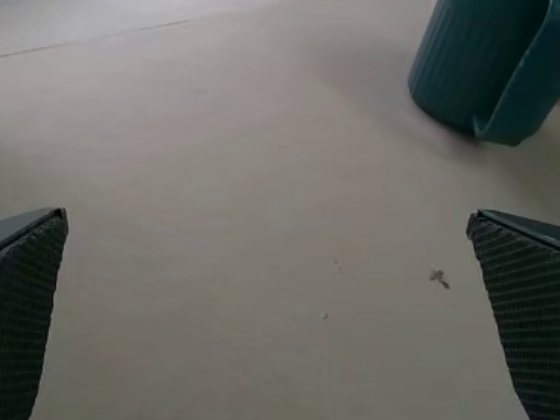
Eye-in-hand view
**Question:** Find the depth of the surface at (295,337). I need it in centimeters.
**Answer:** Somewhere near 17.6 centimeters.

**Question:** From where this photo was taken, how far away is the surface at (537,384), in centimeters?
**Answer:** It's about 9.1 centimeters away.

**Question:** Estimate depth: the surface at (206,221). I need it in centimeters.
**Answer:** That's 20.0 centimeters.

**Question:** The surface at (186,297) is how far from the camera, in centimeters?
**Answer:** Roughly 17.6 centimeters.

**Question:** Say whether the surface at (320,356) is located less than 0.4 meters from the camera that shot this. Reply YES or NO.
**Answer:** YES

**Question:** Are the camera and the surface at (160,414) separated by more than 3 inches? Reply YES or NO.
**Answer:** YES

